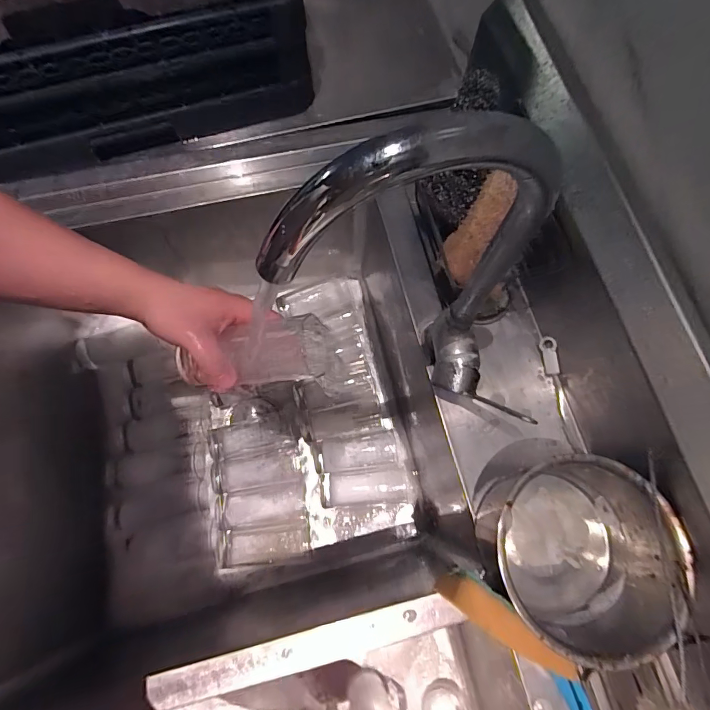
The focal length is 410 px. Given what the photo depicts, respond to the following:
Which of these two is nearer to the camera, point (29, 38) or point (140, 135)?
point (29, 38)

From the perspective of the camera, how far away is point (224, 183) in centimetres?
55.2

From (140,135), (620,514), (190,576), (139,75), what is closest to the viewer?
(620,514)

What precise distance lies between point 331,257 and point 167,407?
0.42 meters

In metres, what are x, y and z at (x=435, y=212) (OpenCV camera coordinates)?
(0.089, -0.158, 0.458)

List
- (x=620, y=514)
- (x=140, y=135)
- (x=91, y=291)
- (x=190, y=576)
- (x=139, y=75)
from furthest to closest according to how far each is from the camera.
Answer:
1. (x=190, y=576)
2. (x=140, y=135)
3. (x=139, y=75)
4. (x=620, y=514)
5. (x=91, y=291)

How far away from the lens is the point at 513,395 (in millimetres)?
490

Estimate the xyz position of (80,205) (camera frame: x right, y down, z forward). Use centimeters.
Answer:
(-35.3, -19.2, 53.2)

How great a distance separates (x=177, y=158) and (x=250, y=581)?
625 millimetres

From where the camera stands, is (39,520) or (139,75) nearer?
(139,75)

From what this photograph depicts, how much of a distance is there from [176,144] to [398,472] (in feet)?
1.95

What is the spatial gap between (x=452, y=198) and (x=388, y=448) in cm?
41.8

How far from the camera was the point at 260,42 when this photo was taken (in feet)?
1.57

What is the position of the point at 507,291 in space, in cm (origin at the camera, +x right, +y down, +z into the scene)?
(17.8, -7.4, 48.5)

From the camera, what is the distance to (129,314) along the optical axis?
0.37 meters

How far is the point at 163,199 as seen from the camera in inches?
21.63

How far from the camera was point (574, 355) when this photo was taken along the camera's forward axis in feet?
1.56

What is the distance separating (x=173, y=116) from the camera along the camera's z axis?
1.769ft

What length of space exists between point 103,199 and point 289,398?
0.41 metres

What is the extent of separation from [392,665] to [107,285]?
67.7cm

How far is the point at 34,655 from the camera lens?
0.47m

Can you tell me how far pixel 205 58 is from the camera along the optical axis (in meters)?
0.48
